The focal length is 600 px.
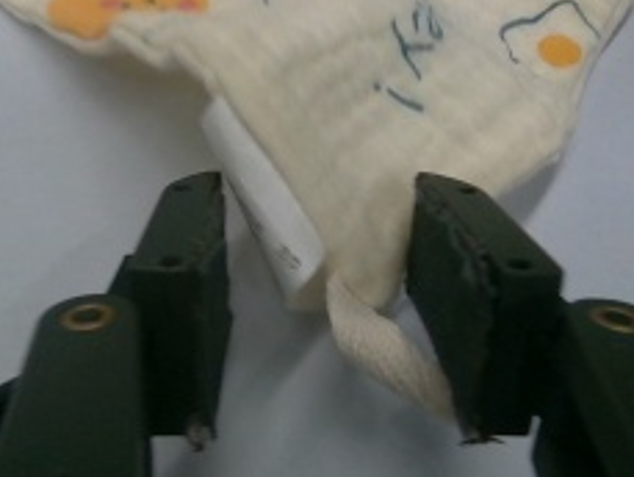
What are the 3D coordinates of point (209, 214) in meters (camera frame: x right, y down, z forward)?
(-0.016, -0.003, 0.088)

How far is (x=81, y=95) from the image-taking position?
0.433ft

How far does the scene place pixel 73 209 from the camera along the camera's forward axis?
120mm

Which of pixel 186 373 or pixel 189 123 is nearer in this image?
pixel 186 373

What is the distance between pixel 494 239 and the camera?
0.082 metres

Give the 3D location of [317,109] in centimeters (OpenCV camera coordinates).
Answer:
(0.0, -2.4, 11.0)

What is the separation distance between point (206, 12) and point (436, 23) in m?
0.052

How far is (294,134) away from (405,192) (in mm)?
23

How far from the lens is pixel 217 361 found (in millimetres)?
83

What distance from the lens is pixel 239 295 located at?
114mm

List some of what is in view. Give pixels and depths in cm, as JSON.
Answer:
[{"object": "white care tag", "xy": [264, 201], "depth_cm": 10.0}]

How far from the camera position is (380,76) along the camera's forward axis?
123 mm

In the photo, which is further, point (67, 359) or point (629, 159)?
point (629, 159)

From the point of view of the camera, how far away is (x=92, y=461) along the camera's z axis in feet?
0.171

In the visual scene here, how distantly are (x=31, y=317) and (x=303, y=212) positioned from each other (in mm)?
55

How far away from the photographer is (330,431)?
4.23 inches

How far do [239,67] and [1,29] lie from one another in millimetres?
72

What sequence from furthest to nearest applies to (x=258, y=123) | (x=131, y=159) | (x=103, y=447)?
(x=131, y=159) > (x=258, y=123) > (x=103, y=447)
